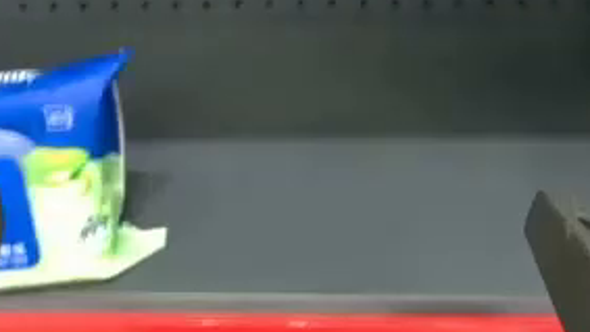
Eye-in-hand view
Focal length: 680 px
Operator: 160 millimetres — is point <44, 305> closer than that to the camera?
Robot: no
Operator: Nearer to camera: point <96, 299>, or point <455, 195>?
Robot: In the comparison between point <96, 299> and point <455, 195>, the closer to the camera is point <96, 299>.
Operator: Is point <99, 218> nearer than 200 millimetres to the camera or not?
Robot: no
